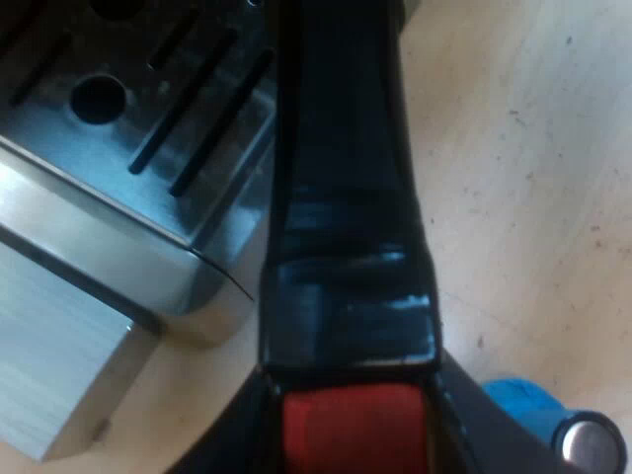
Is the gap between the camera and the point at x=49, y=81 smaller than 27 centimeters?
yes

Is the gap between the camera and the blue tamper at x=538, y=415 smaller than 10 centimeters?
no

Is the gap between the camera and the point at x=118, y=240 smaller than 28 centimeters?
yes

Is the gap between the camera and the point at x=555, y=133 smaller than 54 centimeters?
yes

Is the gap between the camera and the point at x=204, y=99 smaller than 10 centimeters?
no

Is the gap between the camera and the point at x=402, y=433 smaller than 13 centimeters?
yes

